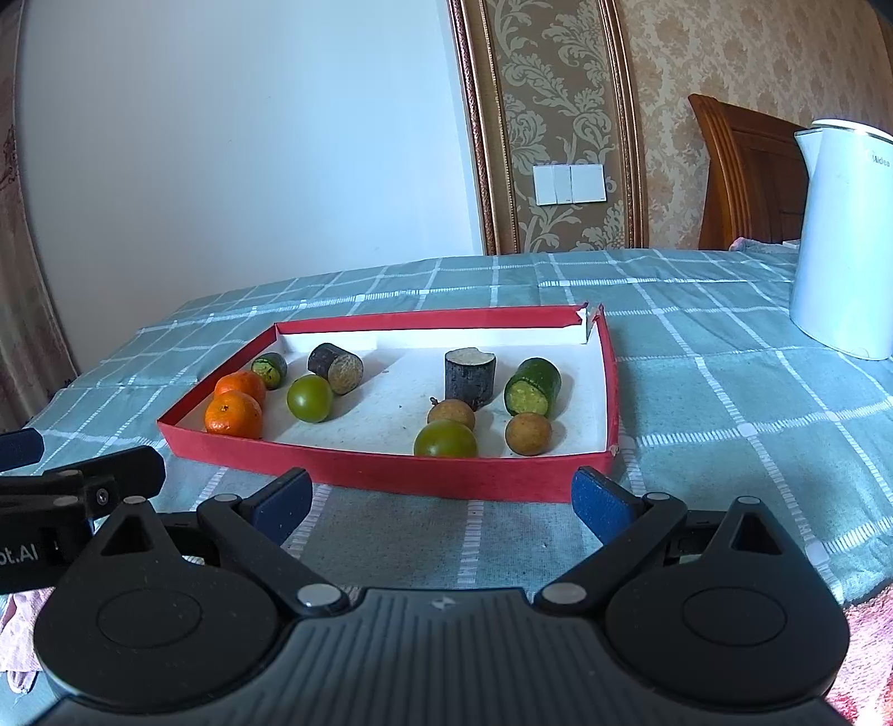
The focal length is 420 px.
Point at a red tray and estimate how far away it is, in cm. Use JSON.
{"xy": [390, 472], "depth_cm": 20.8}
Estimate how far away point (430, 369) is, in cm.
34.1
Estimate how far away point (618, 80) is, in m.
0.722
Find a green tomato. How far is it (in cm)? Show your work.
Pixel: (445, 440)
Edges: (415, 437), (475, 439)
Size in pixels = √((475 - 415)² + (439 - 437)²) = 60 px
Real size ≈ 3.2 cm
Depth = focal length · real size / size in pixels = 420 · 3.2 / 60 = 22.4 cm
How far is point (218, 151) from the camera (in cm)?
76.2
